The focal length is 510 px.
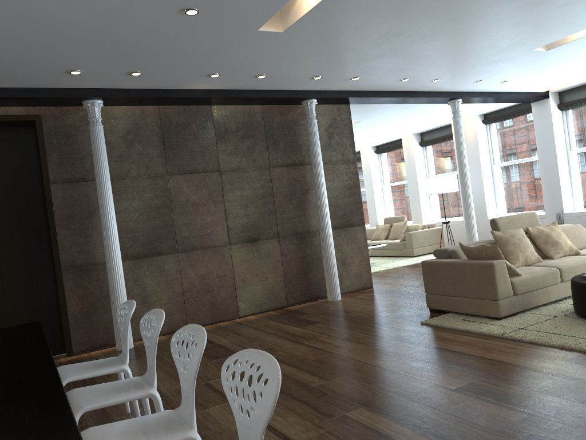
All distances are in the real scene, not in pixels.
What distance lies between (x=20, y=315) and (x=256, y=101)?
3927 millimetres

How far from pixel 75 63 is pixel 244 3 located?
75.2 inches

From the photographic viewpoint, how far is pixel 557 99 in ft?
32.2

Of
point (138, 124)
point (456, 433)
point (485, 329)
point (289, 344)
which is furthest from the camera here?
point (138, 124)

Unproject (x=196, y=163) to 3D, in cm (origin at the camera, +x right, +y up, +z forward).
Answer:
(-127, 74, 671)

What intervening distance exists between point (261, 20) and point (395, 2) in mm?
1166

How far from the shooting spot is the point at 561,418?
275 centimetres

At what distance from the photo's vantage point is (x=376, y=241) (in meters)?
12.7

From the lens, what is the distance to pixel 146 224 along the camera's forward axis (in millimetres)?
6350

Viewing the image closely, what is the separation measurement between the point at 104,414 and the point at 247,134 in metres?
4.31

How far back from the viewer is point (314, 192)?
7552 mm

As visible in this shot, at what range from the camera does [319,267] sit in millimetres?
7519

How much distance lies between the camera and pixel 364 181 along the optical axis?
15.0 metres

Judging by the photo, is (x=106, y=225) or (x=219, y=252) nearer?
(x=106, y=225)

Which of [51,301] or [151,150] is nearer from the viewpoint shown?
[51,301]

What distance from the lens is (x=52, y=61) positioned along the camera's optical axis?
4743 mm

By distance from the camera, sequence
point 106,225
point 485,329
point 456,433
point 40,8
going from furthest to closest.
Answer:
1. point 106,225
2. point 485,329
3. point 40,8
4. point 456,433

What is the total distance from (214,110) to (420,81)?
304cm

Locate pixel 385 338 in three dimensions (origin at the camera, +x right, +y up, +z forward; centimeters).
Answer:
(89, -113, 487)

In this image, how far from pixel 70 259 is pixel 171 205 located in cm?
136

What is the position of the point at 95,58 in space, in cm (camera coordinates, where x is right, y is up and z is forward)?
(-187, 153, 482)

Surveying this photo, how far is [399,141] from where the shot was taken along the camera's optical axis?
1392 cm

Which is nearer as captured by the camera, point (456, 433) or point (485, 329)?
point (456, 433)
